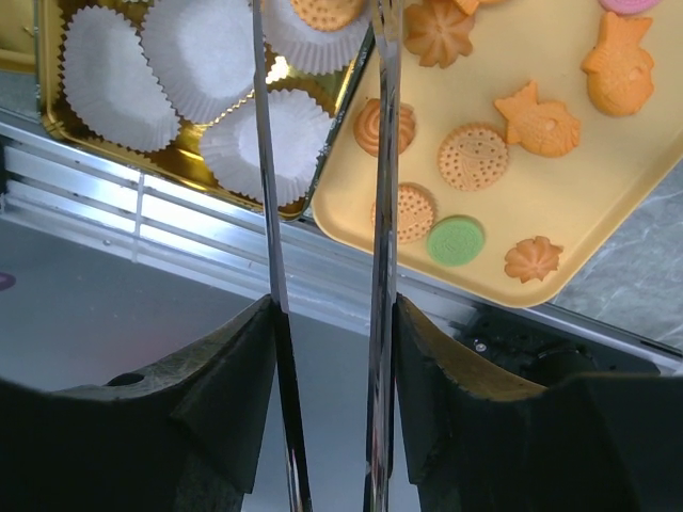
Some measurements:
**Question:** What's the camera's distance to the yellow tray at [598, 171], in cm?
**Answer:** 30 cm.

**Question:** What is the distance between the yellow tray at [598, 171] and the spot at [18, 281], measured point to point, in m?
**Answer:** 0.50 m.

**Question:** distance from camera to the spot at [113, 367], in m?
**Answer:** 0.44 m.

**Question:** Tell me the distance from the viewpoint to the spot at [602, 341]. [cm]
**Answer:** 39 cm.

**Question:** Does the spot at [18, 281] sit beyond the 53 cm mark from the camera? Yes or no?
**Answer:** No.

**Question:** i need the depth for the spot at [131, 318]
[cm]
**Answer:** 40 cm.

